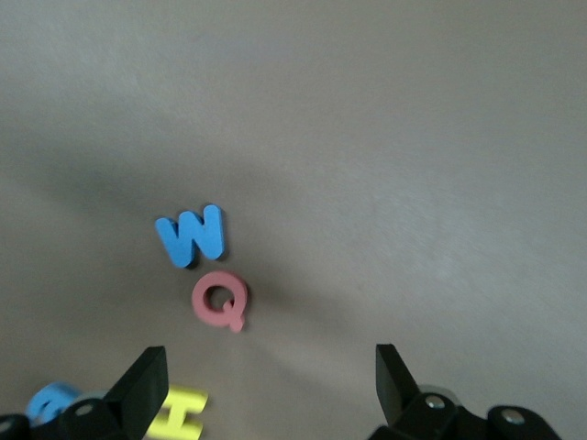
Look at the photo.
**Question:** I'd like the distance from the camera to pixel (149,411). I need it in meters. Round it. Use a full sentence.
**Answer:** The depth of pixel (149,411) is 0.13 meters.

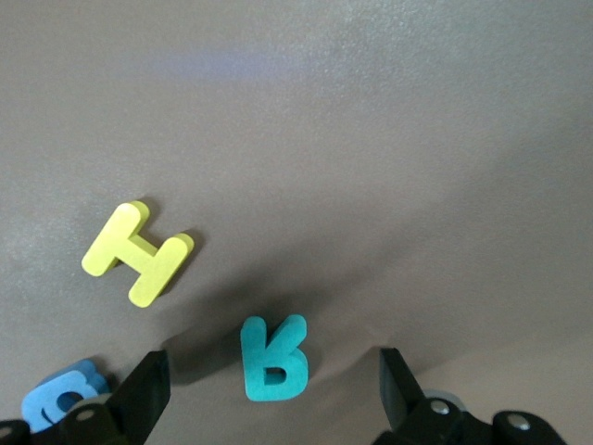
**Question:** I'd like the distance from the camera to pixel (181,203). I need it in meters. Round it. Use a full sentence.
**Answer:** The depth of pixel (181,203) is 0.14 meters.

